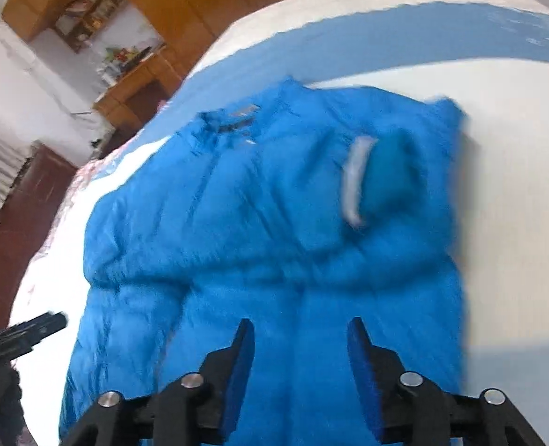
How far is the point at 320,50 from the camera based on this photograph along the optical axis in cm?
41.9

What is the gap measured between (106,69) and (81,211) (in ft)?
8.845

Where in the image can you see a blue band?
[441, 36]

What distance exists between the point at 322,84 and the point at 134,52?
311.8cm

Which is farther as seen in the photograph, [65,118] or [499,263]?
[65,118]

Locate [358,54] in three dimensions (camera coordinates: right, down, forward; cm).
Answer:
(11.6, -25.1, 36.0)

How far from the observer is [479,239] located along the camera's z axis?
162 mm

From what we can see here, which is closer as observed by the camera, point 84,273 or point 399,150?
point 399,150

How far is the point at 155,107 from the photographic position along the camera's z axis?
2.473 metres

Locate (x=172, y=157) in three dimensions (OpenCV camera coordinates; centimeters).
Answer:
(-15.1, -9.9, 40.1)

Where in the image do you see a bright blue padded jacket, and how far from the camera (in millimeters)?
[281,232], 222 millimeters

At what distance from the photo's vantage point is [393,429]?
0.055m

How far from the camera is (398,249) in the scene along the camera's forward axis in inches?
6.76

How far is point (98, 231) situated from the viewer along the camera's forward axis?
0.367 metres

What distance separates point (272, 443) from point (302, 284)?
11.2 cm

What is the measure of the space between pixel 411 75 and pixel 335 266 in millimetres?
258

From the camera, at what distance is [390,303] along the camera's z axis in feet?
0.537

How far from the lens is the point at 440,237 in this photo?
15.4cm

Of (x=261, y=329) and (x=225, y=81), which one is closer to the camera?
(x=261, y=329)
